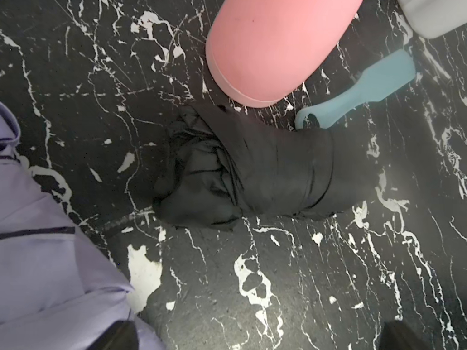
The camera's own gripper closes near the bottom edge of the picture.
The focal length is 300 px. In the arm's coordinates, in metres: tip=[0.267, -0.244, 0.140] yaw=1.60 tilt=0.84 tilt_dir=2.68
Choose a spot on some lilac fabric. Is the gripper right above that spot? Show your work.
Lilac fabric: pixel (18, 285)
Going straight down, the gripper lands at: (174, 289)
Gap right in the image ≈ -0.078 m
Gap up in the image ≈ 0.011 m
Image right, in the arm's axes = (cos(yaw), sin(yaw)) = (cos(1.60), sin(1.60)) = (-0.029, 1.000)
Image up, in the arm's axes = (-sin(yaw), cos(yaw)) = (-1.000, -0.029)
Move = gap right · image right + gap up · image up = -0.078 · (-0.029, 1.000) + 0.011 · (-1.000, -0.029) = (-0.009, -0.078) m
Target = tip + move = (0.267, -0.244) + (-0.009, -0.078) = (0.258, -0.322) m
Distance to move = √((-0.009)² + (-0.078)²) = 0.079 m
Lined up (within 0.02 m)? 0.079 ≥ 0.02, so no
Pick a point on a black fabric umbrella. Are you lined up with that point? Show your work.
Black fabric umbrella: pixel (244, 168)
Going straight down, the gripper lands at: (174, 289)
Gap right in the image ≈ 0.023 m
Gap up in the image ≈ 0.067 m
Image right, in the arm's axes = (cos(yaw), sin(yaw)) = (cos(1.60), sin(1.60)) = (-0.029, 1.000)
Image up, in the arm's axes = (-sin(yaw), cos(yaw)) = (-1.000, -0.029)
Move = gap right · image right + gap up · image up = 0.023 · (-0.029, 1.000) + 0.067 · (-1.000, -0.029) = (-0.068, 0.021) m
Target = tip + move = (0.267, -0.244) + (-0.068, 0.021) = (0.199, -0.223) m
Distance to move = √((-0.068)² + 0.021²) = 0.071 m
Lined up (within 0.02 m)? 0.071 ≥ 0.02, so no
